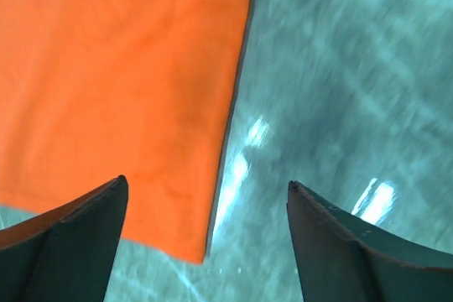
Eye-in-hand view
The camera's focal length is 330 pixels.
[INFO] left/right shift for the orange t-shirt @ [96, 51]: left by 10 cm
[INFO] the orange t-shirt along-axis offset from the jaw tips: 16 cm
